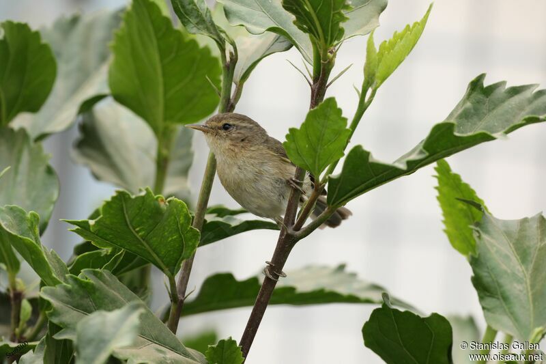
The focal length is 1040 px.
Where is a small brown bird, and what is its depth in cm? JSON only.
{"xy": [256, 167], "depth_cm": 56.1}
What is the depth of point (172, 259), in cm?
37.8
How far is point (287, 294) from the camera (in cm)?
45.3
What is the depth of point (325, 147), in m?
0.36
